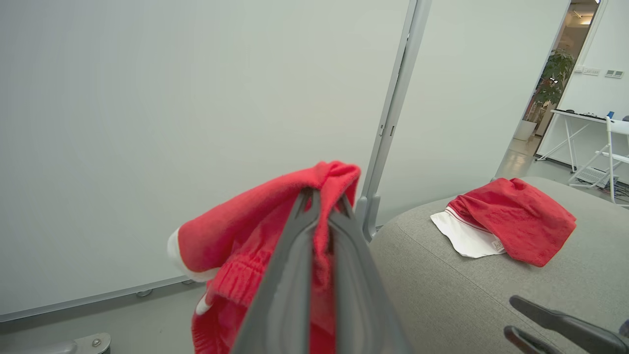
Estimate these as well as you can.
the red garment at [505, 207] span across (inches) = 4.9
